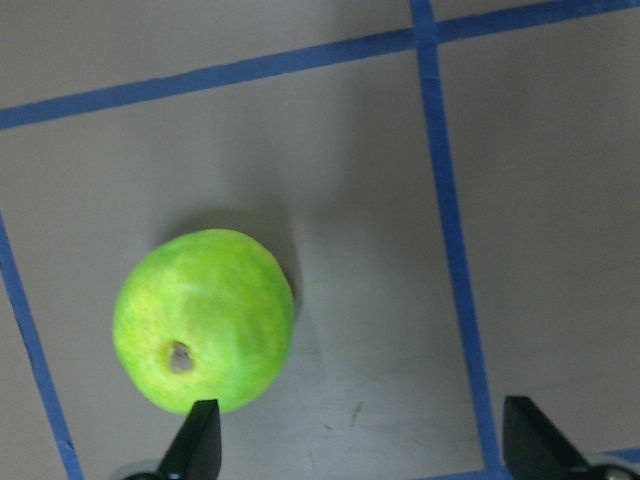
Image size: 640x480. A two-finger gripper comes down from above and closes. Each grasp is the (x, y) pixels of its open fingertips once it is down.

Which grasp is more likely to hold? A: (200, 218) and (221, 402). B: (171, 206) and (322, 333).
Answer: A

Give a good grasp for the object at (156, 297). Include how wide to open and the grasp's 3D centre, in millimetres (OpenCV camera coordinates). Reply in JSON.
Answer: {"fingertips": [[135, 252], [288, 372]], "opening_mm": 90, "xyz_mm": [-51, 33, 215]}

